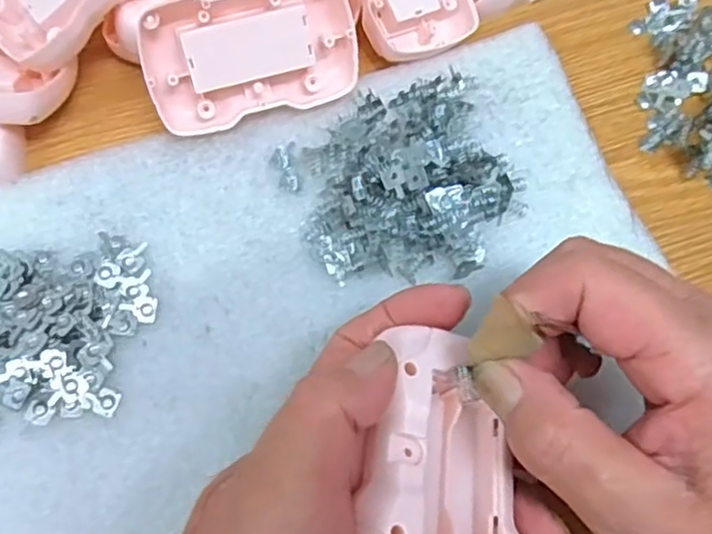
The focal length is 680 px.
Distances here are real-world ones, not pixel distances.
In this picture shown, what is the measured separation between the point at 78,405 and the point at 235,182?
0.11m

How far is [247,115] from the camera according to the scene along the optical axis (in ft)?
0.96

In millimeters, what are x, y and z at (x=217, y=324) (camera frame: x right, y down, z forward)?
(-55, 23, 265)

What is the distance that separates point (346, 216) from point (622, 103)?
153 millimetres

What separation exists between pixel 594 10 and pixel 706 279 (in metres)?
0.15

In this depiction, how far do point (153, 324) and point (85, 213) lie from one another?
0.191 ft

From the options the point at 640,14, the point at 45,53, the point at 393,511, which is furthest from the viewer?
the point at 640,14

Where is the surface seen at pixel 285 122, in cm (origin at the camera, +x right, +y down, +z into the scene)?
(-3.2, -6.4, 29.9)

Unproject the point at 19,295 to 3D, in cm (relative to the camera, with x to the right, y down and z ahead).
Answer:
(-13.1, 1.1, 25.7)

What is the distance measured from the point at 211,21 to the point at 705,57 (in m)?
0.23

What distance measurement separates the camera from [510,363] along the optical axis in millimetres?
200

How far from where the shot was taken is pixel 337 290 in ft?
0.90

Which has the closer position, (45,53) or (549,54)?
(45,53)

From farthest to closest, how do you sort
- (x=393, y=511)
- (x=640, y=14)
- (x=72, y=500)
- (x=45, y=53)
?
(x=640, y=14), (x=45, y=53), (x=72, y=500), (x=393, y=511)

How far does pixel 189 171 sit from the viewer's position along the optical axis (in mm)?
287

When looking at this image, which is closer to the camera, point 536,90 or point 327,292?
point 327,292

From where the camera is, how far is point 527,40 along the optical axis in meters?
0.32

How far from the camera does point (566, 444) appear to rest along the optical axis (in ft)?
0.61

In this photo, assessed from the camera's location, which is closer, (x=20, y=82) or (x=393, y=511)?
(x=393, y=511)

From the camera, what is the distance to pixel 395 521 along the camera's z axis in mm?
185

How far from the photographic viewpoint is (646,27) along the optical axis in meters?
0.34

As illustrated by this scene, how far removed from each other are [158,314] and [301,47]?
0.13m

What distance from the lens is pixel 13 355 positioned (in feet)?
0.82
